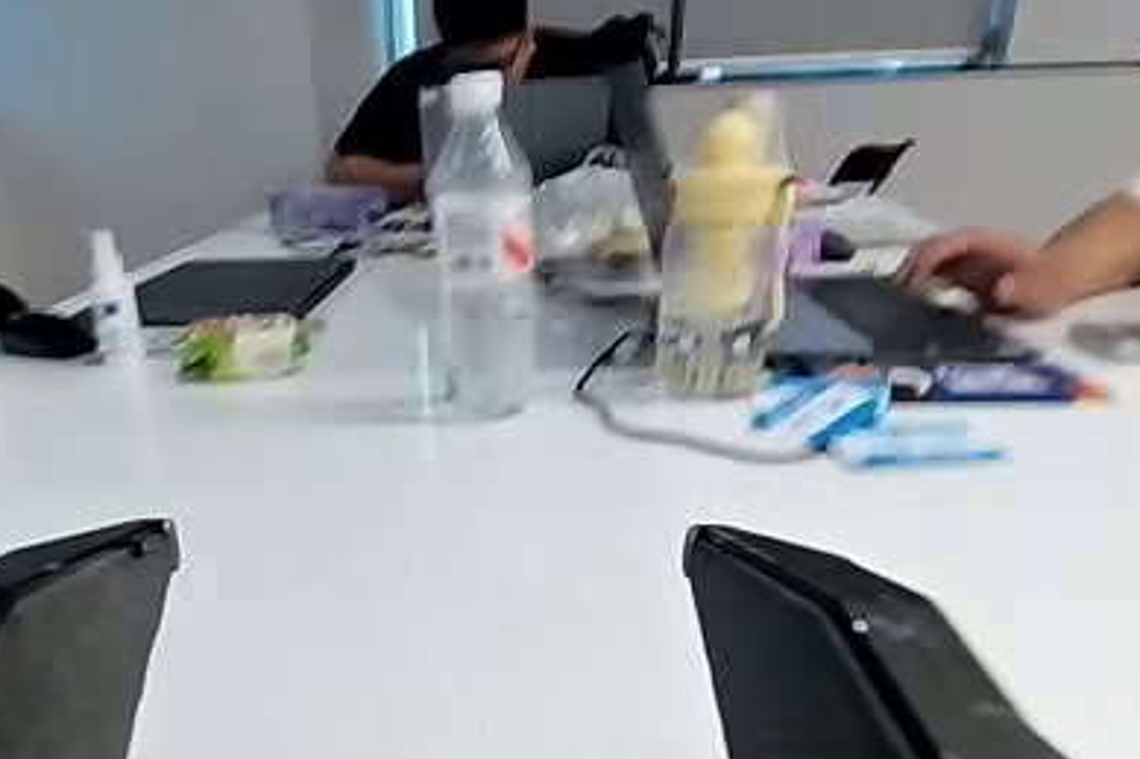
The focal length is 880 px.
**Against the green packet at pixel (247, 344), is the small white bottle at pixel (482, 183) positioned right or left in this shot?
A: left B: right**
B

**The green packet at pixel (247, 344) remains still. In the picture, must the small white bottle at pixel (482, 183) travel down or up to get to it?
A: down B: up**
A

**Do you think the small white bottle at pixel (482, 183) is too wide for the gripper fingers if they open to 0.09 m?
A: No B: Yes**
A

